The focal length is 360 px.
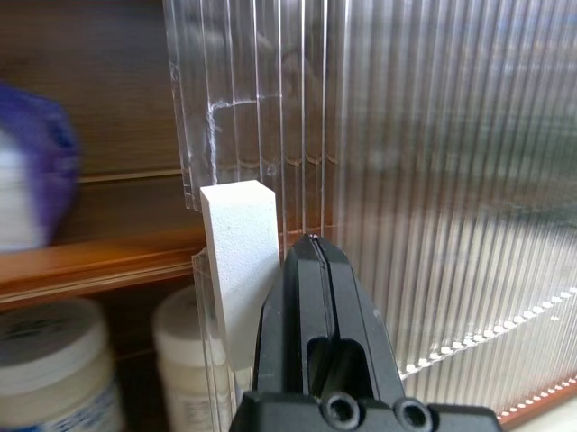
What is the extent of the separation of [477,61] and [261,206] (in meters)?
0.112

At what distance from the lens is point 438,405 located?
0.060 m

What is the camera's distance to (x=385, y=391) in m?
0.063

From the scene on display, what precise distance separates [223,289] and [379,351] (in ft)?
0.145

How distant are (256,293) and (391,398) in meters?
0.045

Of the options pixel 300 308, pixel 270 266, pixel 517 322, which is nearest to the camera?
pixel 300 308

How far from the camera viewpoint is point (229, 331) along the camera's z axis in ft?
0.319

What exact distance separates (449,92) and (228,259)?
11.2 centimetres

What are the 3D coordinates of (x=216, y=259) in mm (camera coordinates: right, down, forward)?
(-19, 11, 92)

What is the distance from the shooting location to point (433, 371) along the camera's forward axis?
0.196 meters

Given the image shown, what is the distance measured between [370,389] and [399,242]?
0.336 ft

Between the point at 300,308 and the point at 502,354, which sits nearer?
the point at 300,308

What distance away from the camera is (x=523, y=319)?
20.7 cm

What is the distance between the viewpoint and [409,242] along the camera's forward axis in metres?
0.160

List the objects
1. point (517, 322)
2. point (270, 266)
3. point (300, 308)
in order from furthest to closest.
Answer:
1. point (517, 322)
2. point (270, 266)
3. point (300, 308)

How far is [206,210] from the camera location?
0.092 meters

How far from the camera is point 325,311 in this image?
0.074 m

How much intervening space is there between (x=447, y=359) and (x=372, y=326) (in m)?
0.154

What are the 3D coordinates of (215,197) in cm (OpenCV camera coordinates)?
(-1.9, -0.5, 9.1)

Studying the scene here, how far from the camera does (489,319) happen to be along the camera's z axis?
0.197 metres

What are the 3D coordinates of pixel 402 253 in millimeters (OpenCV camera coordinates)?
(52, 16, 160)
